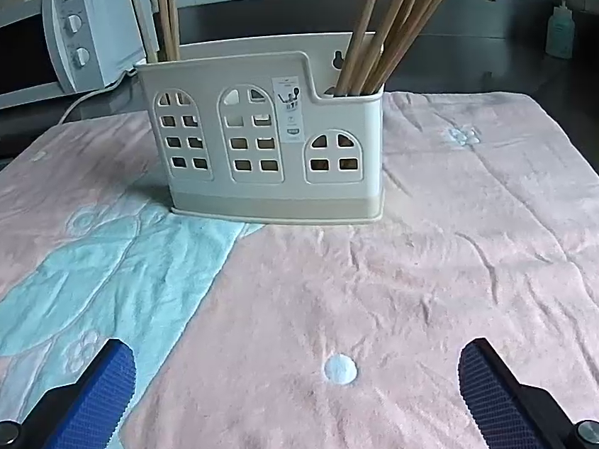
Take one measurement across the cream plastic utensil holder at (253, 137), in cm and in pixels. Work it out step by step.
True size ≈ 15.7 cm
Edge pixels: (257, 37), (264, 221)
Size in pixels = sqrt((264 - 257)^2 + (221 - 37)^2) = 184 px
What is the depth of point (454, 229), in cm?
33.7
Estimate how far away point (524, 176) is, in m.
0.391
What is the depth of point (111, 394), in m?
0.096
